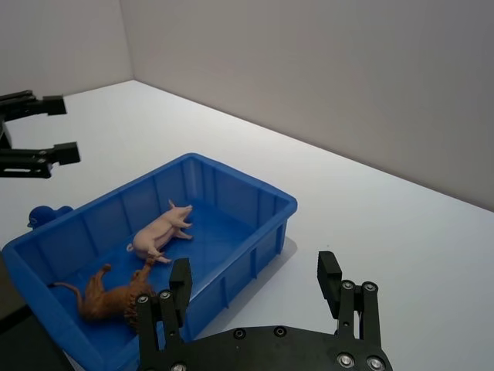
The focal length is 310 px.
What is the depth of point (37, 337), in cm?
91.5
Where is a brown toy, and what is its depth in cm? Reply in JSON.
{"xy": [102, 304], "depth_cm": 27.7}
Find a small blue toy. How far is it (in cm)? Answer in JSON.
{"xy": [42, 216], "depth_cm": 35.8}
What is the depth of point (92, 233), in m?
0.336
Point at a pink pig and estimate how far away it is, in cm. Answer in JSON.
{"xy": [157, 233], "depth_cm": 35.1}
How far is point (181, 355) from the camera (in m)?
0.104
